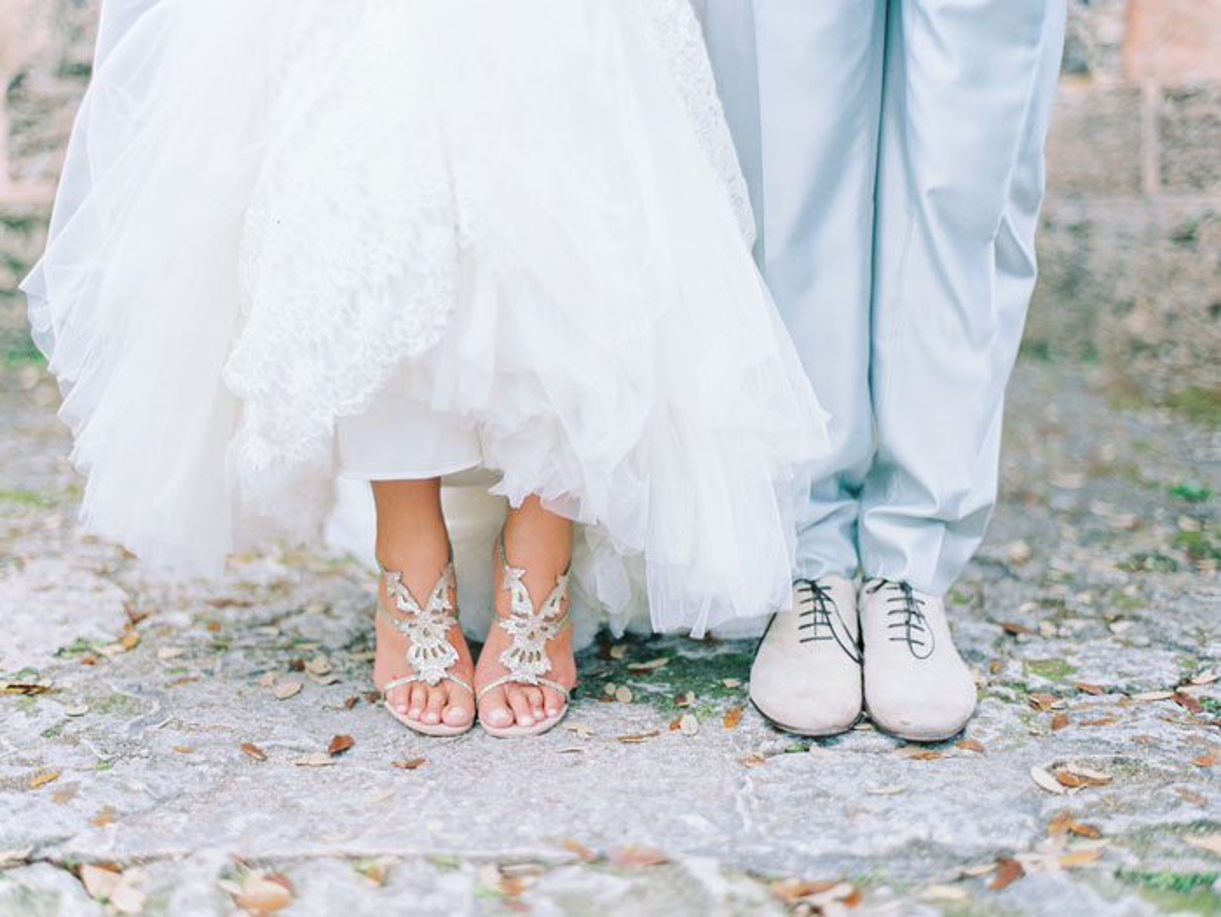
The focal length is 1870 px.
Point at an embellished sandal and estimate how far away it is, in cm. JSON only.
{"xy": [529, 645], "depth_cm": 170.6}
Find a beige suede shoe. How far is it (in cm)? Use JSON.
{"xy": [913, 665], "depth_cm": 168.7}
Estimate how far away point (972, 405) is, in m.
1.714
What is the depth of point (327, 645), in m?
1.910
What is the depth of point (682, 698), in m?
1.747
